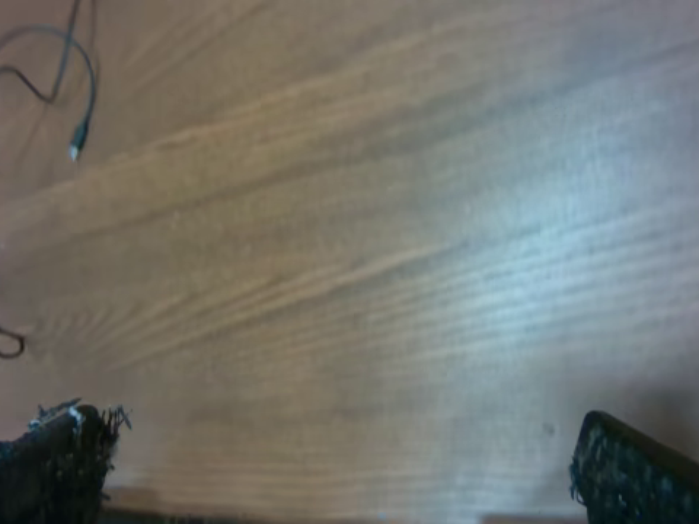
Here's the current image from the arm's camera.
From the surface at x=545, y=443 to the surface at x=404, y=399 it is 3.8 inches.
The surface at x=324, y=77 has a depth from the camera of 15.5 inches.
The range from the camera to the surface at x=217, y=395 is 16.7 inches.
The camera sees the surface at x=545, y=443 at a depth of 11.6 inches.
